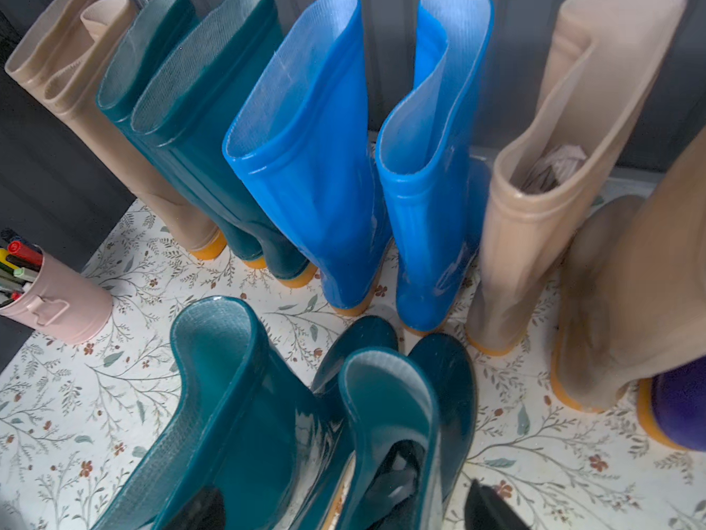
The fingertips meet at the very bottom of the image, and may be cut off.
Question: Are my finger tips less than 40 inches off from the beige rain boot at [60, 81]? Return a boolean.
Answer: true

